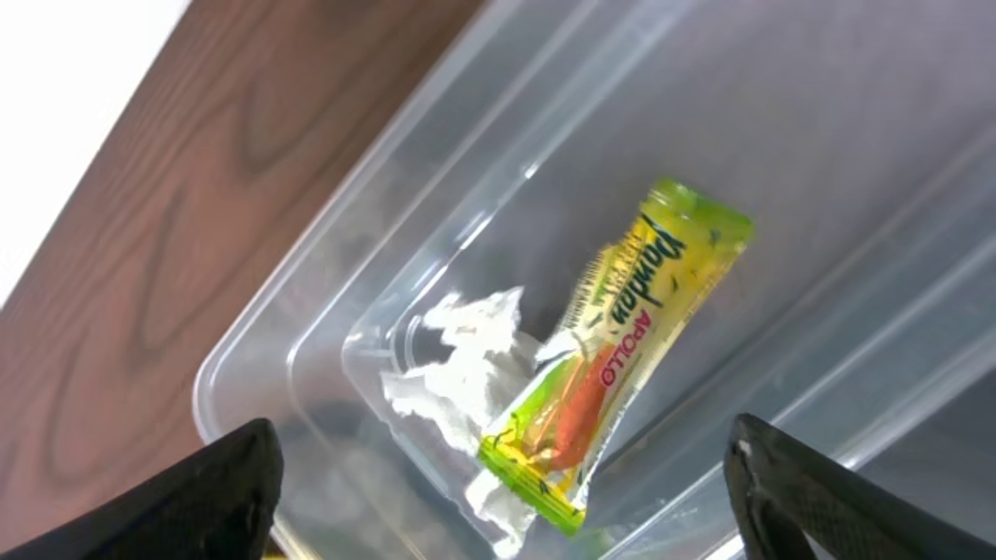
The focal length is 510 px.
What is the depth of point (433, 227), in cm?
23.6
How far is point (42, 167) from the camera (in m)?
0.285
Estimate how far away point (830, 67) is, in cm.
19.1
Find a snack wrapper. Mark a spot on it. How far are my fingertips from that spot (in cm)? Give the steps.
Where the fingertips would meet: at (492, 463), depth ≈ 9.5 cm
Snack wrapper: at (651, 277), depth ≈ 18.8 cm
Ahead = object depth − fingertip depth = 18.8 − 9.5 = 9.3 cm
Right of the fingertips ≈ 5.9 cm
Down from the fingertips ≈ -3.5 cm
Straight-line distance = √(ahead² + right² + down²) = √(9.3² + 5.9² + (-3.5)²) = 11.6 cm
